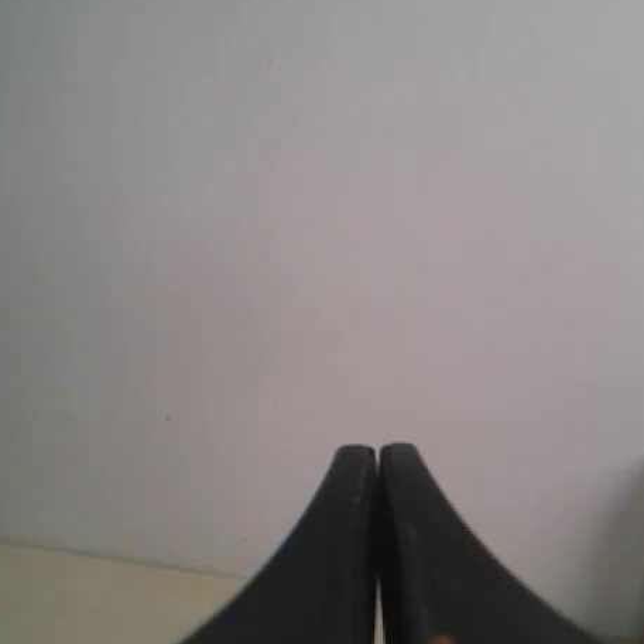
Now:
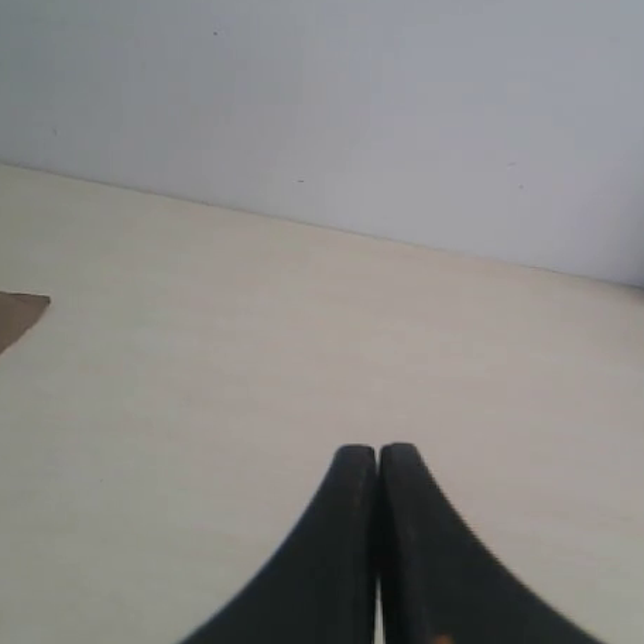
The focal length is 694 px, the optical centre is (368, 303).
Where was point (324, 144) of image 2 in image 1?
[267, 502]
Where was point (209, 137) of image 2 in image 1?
[160, 498]
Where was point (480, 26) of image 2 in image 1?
[400, 404]
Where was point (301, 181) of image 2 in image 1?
[245, 535]
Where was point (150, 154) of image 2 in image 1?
[102, 515]
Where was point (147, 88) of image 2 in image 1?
[105, 458]
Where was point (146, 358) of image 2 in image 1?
out of view
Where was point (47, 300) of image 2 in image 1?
out of view
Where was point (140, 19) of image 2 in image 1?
[103, 402]
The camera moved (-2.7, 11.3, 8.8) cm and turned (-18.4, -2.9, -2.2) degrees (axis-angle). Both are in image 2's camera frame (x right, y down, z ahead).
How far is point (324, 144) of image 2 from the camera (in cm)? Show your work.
Same point in image 1: (267, 502)
Lens distortion: small
With the camera's turn undone = (267, 502) rotated by (18.4, 2.9, 2.2) degrees = (303, 270)
Disparity in y = 270 - 144 = 126 px
Pixels from centre = 270 - 303 = -33 px
Depth = (focal length × move down - pixels from centre × move ahead) / disparity = (694 × 11.3 - (-33) × 8.8) / 126 = (7842.2 - (-290.4)) / 126 = 8132.6 / 126 = 64.5 cm
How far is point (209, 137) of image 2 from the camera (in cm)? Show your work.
Same point in image 1: (160, 498)
Lens distortion: small
With the camera's turn undone = (160, 498) rotated by (18.4, 2.9, 2.2) degrees = (202, 262)
Disparity in y = 262 - 137 = 125 px
Pixels from centre = 262 - 303 = -41 px
Depth = (focal length × move down - pixels from centre × move ahead) / disparity = (694 × 11.3 - (-41) × 8.8) / 125 = (7842.2 - (-360.8)) / 125 = 8203 / 125 = 65.6 cm
